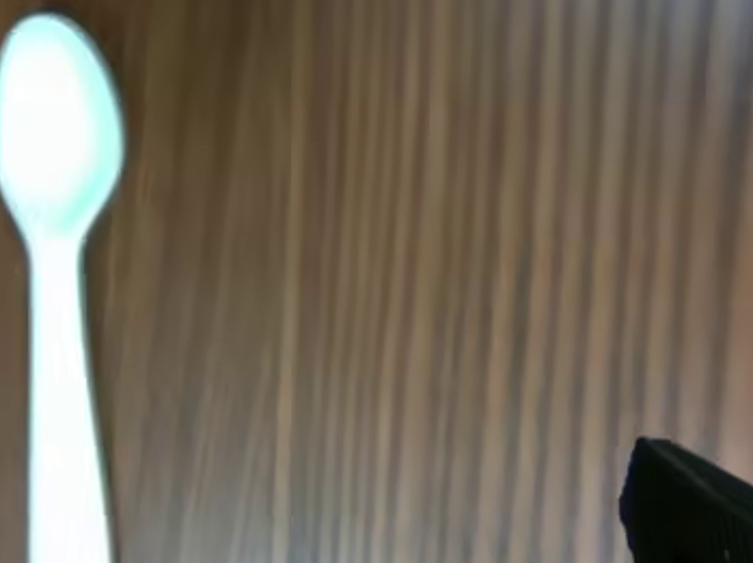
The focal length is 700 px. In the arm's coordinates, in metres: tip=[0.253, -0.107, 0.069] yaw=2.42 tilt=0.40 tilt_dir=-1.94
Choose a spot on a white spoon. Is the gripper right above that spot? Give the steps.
White spoon: at (57, 259)
Going straight down, the gripper lands at: (333, 334)
Error right in the image ≈ -0.073 m
Error up in the image ≈ 0.017 m
Image right, in the arm's axes = (cos(yaw), sin(yaw)) = (cos(2.42), sin(2.42)) = (-0.751, 0.661)
Image up, in the arm's axes = (-sin(yaw), cos(yaw)) = (-0.661, -0.751)
Move = error right × image right + error up × image up = -0.073 × (-0.751, 0.661) + 0.017 × (-0.661, -0.751) = (0.044, -0.061) m
Goal = tip + move = (0.253, -0.107) + (0.044, -0.061) = (0.297, -0.168) m
Distance to move = √(0.044² + (-0.061)²) = 0.075 m
Lined up (within 0.02 m)? 0.075 ≥ 0.02, so no
